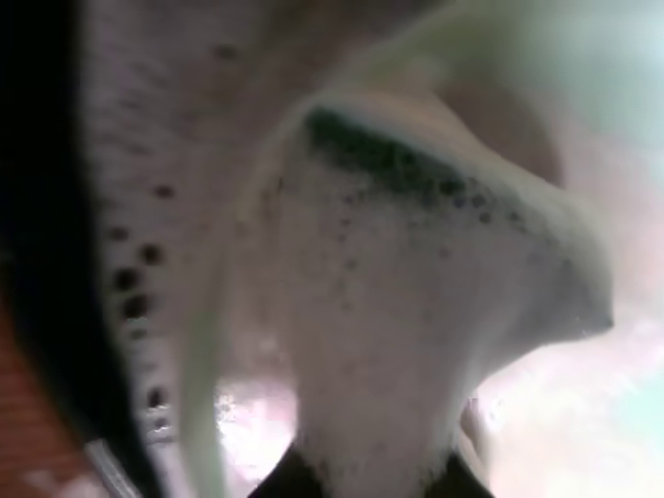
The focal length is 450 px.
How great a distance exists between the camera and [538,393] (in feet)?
0.375

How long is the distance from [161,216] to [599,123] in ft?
0.326

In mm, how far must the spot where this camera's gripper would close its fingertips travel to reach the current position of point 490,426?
44

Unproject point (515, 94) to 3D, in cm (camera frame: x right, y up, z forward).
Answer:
(4.0, 3.4, 9.4)

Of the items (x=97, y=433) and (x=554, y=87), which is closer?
(x=554, y=87)

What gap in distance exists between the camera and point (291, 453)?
66mm

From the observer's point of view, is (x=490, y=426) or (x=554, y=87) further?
(x=490, y=426)

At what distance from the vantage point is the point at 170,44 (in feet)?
0.296

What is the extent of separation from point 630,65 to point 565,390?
0.081 m

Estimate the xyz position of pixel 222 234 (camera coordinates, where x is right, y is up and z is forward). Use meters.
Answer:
(-0.024, 0.003, 0.102)

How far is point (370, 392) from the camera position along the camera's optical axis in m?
0.072

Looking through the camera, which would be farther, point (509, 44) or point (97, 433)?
point (97, 433)

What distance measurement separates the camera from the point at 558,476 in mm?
122

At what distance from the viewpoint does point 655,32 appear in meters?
0.089

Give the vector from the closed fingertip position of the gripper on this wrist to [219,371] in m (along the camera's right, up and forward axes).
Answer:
(-0.034, 0.005, 0.013)

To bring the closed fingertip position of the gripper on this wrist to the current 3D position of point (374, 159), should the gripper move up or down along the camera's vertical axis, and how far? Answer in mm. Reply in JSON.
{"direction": "up", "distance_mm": 52}

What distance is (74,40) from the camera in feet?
0.295

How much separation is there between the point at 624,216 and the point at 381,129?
0.064 metres

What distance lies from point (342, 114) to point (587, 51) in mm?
54

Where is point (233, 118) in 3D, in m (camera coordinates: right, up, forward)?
(-0.020, 0.027, 0.096)

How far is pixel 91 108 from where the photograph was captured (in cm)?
9.4

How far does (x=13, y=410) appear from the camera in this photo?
0.115m

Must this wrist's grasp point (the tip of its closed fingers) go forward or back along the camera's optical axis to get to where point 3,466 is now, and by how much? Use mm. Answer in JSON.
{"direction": "forward", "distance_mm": 24}

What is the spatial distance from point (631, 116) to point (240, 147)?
0.287 ft
